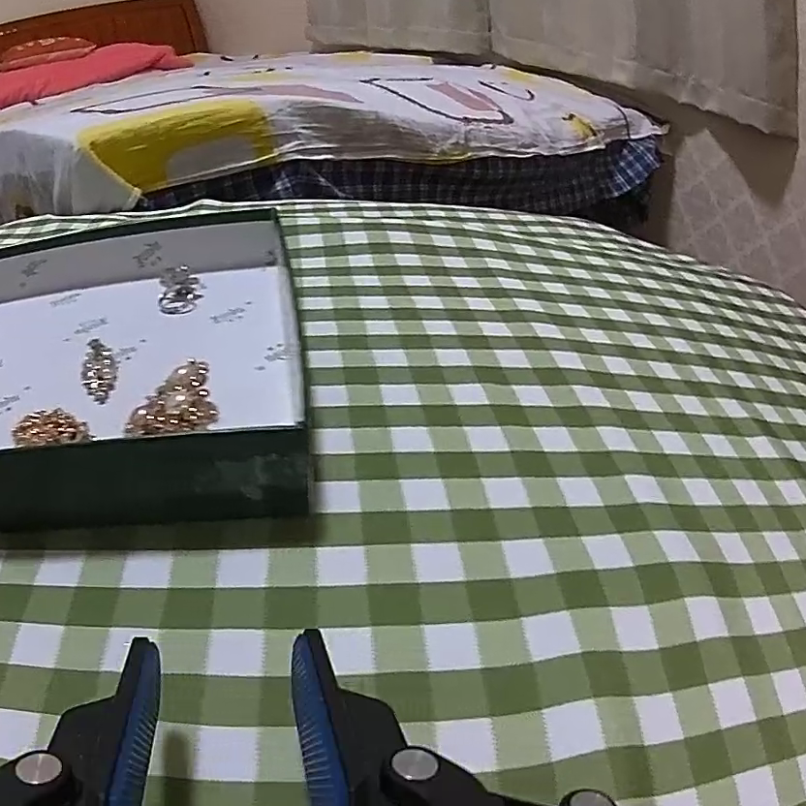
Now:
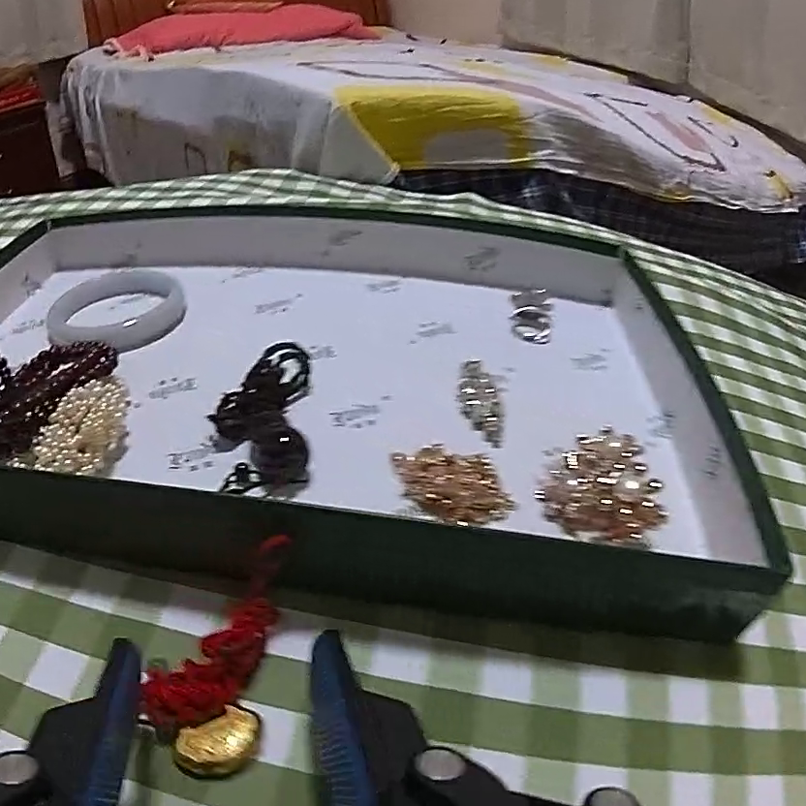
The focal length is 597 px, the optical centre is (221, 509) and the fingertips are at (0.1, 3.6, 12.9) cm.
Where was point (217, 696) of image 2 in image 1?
out of view
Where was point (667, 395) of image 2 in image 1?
[284, 324]
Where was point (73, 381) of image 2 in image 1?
out of view
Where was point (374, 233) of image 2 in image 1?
[57, 258]
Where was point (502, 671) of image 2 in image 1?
[57, 565]
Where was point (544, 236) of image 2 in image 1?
[199, 220]
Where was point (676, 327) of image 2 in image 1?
[288, 262]
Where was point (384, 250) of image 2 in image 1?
[67, 269]
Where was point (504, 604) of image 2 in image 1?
[51, 512]
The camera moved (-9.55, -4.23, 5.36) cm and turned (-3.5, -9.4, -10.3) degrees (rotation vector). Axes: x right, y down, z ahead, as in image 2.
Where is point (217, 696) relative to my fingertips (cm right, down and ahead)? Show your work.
Same point in image 1: out of view, so can't triangulate
Estimated depth ≈ 13.6 cm
Right of the camera = (x - centre x) · depth / focal length = (217 - 221) · 13.6 / 597 = -0.1 cm
Down from the camera = (y - centre y) · depth / focal length = (696 - 509) · 13.6 / 597 = 4.3 cm
Offset = (right, down, depth) - fingertips = (-0.1, 4.3, 13.6) - (0.1, 3.6, 12.9) = (-0.2, 0.7, 0.7) cm
Between the fingers? yes
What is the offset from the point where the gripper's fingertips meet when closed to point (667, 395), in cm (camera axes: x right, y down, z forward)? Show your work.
Same point in image 1: (284, 324)
Lens distortion: too large to triangulate
Estimated depth ≈ 18.8 cm
Right of the camera ≈ 18.1 cm
Down from the camera ≈ -4.6 cm
Offset = (right, down, depth) - fingertips = (18.1, -4.6, 18.8) - (0.1, 3.6, 12.9) = (18.0, -8.2, 5.9) cm
Between the fingers? no
